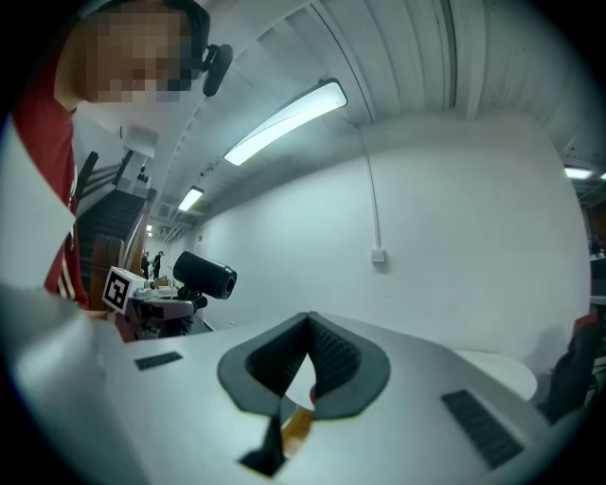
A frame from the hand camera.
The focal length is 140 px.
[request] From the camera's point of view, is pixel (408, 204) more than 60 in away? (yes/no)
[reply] No.
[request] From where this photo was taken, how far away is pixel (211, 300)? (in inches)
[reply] 82.7 in.
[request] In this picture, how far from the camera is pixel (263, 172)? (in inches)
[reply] 75.2 in.
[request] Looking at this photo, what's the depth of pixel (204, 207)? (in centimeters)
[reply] 313.2 cm.
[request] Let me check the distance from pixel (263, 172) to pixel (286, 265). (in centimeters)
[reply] 141.8 cm.
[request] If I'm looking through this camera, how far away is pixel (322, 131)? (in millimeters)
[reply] 1311 mm.
